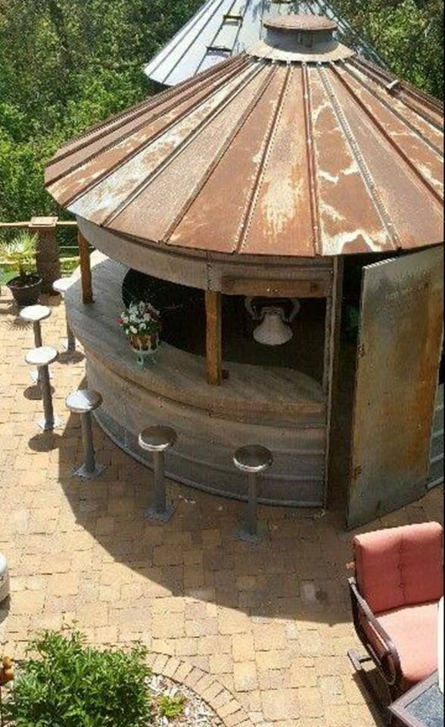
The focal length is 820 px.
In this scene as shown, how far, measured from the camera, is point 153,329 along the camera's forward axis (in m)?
9.97

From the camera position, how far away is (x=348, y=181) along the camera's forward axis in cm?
887

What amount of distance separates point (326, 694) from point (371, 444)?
2.72 meters

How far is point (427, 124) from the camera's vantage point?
980 centimetres

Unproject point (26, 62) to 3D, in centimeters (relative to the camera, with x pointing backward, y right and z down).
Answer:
(-2678, -636, -978)

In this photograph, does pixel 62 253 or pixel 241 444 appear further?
pixel 62 253

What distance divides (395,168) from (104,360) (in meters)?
4.24

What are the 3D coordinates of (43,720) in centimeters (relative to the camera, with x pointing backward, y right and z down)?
(-703, -153, 305)

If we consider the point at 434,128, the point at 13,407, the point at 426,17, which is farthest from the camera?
the point at 426,17

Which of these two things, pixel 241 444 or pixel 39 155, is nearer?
pixel 241 444

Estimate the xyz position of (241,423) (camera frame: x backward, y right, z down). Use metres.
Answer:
(-9.78, 0.23, 0.71)

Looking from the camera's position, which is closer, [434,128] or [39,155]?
[434,128]

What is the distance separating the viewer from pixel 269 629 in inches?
337

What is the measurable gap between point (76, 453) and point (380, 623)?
5033 millimetres

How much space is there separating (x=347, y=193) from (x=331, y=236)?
67 cm

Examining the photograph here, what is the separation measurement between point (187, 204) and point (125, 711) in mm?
5122

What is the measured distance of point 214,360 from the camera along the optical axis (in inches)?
377

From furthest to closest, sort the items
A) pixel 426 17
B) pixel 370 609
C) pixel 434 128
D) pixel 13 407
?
pixel 426 17 > pixel 13 407 > pixel 434 128 > pixel 370 609

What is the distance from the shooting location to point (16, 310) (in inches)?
567

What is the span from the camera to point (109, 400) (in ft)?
36.5

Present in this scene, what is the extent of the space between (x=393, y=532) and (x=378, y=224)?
310 cm

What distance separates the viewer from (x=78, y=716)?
7039mm

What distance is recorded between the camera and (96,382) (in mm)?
11383
